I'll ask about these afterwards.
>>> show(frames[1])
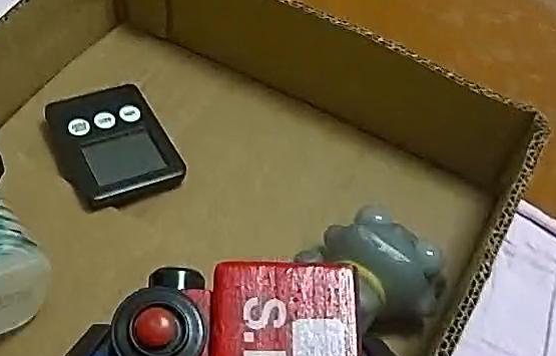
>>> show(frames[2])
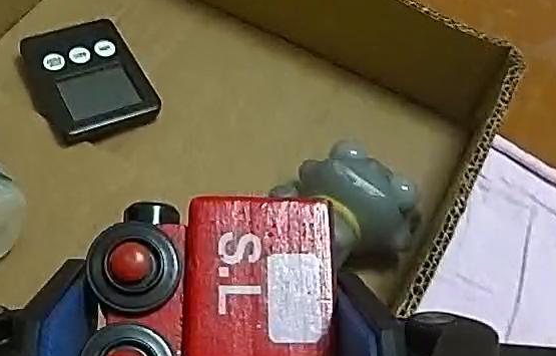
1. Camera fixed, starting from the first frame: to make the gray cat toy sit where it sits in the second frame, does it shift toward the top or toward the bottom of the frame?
Toward the top
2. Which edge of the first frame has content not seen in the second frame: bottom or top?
Top
